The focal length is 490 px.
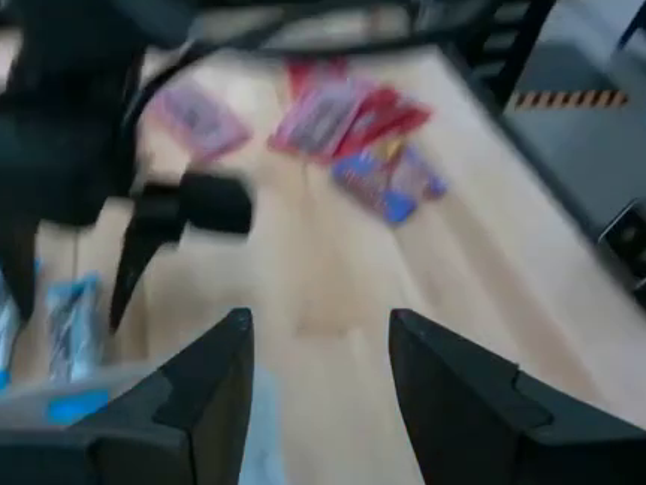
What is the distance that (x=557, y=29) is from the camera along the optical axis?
2.40m

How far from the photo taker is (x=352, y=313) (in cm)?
31.3

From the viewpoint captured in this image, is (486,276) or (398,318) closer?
(398,318)

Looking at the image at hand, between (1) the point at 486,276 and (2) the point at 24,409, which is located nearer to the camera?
(2) the point at 24,409

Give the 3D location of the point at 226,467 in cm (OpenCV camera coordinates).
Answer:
(-1.6, 3.6, 7.7)

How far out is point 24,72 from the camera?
197 mm

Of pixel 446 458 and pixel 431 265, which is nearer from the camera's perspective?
pixel 446 458

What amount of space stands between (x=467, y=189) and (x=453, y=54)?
20.7 centimetres

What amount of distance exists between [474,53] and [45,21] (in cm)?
63.6

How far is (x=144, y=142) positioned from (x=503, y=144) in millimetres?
310

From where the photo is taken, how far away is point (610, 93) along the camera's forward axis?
6.828 ft

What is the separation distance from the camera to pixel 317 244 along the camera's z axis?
1.134ft

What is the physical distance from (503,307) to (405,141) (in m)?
0.17

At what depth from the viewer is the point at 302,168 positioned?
395 millimetres

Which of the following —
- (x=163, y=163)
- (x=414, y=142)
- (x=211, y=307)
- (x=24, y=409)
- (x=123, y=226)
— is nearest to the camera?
(x=24, y=409)

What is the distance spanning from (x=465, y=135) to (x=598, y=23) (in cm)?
257.1

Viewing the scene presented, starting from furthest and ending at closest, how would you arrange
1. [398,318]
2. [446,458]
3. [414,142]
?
1. [414,142]
2. [398,318]
3. [446,458]

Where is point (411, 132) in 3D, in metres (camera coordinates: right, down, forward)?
(0.077, -0.097, 0.437)

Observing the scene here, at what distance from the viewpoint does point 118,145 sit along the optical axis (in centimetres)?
21.0

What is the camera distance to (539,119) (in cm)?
192.0

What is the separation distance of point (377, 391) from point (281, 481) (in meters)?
0.07

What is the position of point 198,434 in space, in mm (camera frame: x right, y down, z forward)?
(-16, 24, 60)

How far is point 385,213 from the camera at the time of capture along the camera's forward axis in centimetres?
36.5
